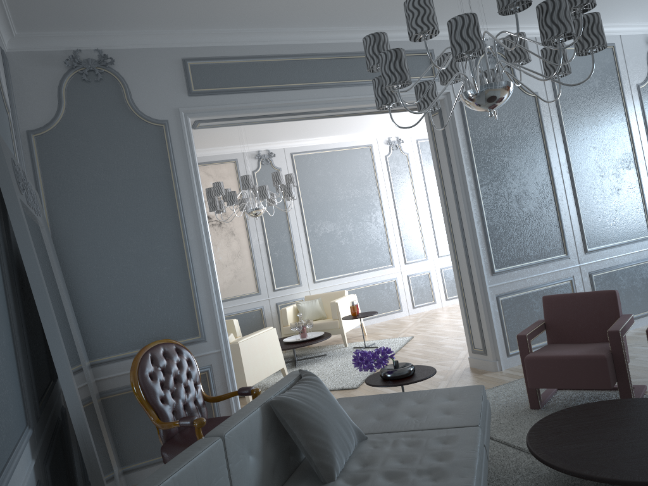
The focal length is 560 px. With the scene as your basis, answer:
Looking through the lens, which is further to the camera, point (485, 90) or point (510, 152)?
point (510, 152)

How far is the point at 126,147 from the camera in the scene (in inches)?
138

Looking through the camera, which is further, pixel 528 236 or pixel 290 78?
pixel 528 236

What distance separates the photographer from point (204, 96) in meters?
3.73

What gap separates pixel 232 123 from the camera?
4009 mm

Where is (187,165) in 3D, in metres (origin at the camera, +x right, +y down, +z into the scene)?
(-0.88, -0.44, 3.64)

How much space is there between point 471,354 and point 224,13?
3.22m

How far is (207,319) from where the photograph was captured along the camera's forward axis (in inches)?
142

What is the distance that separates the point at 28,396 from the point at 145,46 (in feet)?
8.04

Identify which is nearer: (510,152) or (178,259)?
(178,259)

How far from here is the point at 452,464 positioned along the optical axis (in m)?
1.94

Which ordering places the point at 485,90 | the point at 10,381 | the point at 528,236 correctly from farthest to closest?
the point at 528,236 → the point at 485,90 → the point at 10,381

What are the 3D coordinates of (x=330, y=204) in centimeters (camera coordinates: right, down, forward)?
(9, -41, 797)

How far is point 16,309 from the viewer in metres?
2.06

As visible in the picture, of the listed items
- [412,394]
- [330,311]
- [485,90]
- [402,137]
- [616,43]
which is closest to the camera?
[485,90]

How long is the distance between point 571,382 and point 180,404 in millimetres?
2188

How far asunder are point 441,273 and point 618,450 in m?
6.46

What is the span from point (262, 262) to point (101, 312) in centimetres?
419

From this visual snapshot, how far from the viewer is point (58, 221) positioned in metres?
3.33

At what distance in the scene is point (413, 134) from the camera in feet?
28.2

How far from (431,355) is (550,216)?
1708 millimetres

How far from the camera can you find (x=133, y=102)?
3558 mm

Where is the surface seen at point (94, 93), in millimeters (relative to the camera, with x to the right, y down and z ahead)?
(-1419, -861, 3471)
